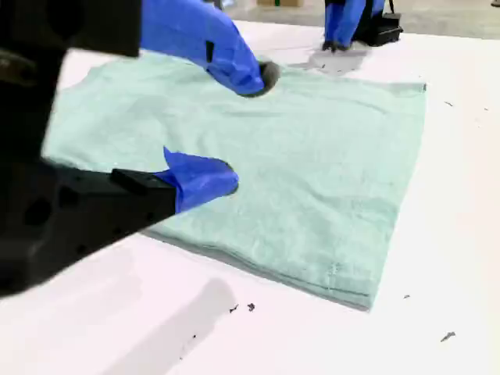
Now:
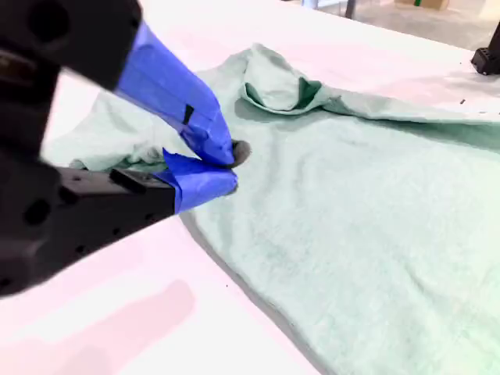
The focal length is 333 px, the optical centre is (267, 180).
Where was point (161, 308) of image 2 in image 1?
[111, 283]
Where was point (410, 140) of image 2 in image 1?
[284, 102]
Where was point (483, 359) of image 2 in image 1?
[374, 226]
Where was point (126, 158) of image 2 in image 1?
hidden
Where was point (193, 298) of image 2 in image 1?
[139, 266]
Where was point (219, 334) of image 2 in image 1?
[173, 282]
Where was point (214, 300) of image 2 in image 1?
[159, 261]
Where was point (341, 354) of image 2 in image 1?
[277, 258]
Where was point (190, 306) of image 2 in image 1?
[138, 272]
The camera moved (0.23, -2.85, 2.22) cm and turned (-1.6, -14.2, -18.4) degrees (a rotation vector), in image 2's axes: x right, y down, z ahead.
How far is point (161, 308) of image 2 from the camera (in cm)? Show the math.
In image 1: (111, 283)
Lens distortion: too large to triangulate
Estimated depth ≈ 13.0 cm
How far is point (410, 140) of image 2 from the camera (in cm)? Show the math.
In image 1: (284, 102)
Lens distortion: too large to triangulate
Estimated depth ≈ 24.1 cm
